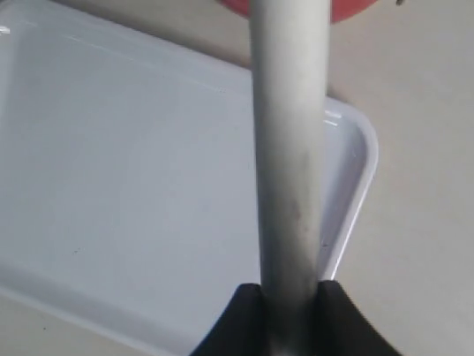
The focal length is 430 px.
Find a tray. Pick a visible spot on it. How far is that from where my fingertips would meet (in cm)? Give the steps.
Where the fingertips would meet: at (286, 316), depth ≈ 12.0 cm
Tray: at (128, 214), depth ≈ 29.3 cm
Forward = object depth - fingertip depth = 29.3 - 12.0 = 17.3 cm
Right of the fingertips ≈ -10.4 cm
Down from the fingertips ≈ -2.0 cm
Distance = √(forward² + right² + down²) = √(17.3² + (-10.4)² + (-2.0)²) = 20.3 cm
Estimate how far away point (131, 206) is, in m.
0.29
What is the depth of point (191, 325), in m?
0.30
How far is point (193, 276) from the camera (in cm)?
29.2
